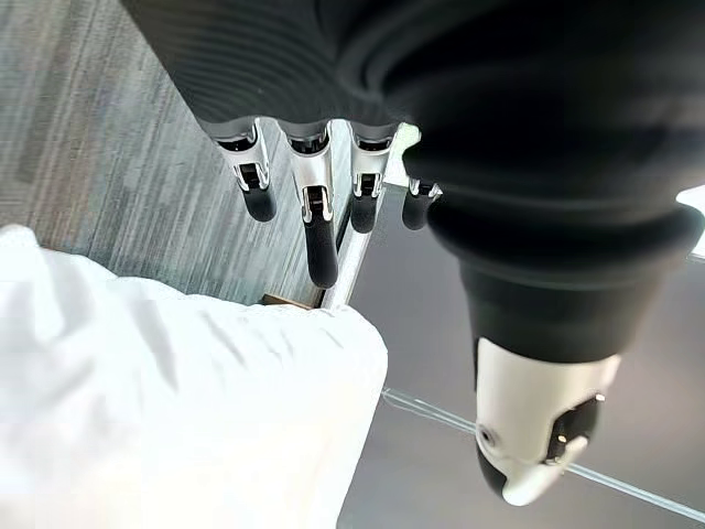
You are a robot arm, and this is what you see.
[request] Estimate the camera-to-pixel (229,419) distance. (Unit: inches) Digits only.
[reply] 10.9
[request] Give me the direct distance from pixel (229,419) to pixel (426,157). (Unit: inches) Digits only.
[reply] 10.9
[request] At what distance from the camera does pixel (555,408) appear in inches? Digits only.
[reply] 2.7
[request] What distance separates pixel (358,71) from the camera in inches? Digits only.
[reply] 2.4
